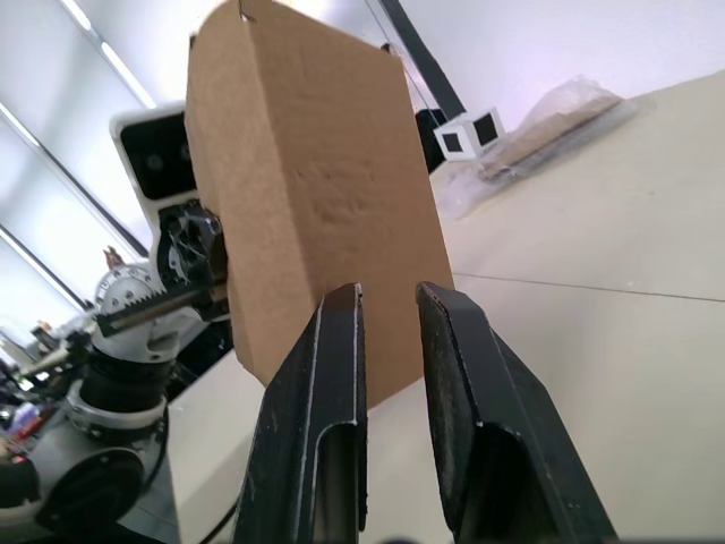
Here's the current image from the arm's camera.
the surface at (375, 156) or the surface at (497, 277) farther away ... surface at (497, 277)
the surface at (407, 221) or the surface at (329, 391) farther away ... surface at (407, 221)
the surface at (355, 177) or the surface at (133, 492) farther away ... surface at (133, 492)
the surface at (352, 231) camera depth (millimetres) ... 111
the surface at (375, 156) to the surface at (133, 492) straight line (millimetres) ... 329
